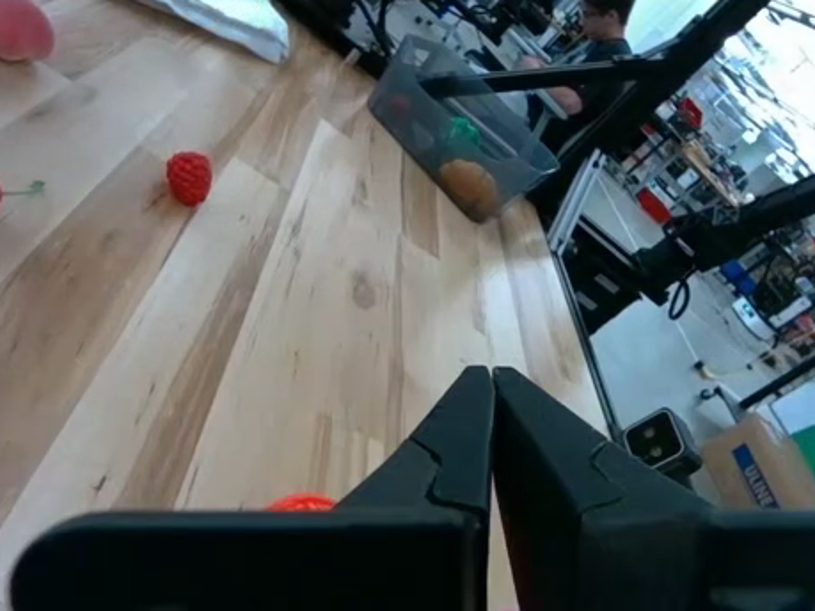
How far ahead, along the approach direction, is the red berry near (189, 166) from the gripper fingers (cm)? 21.3 cm
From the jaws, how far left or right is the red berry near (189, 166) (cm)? left 14.9 cm
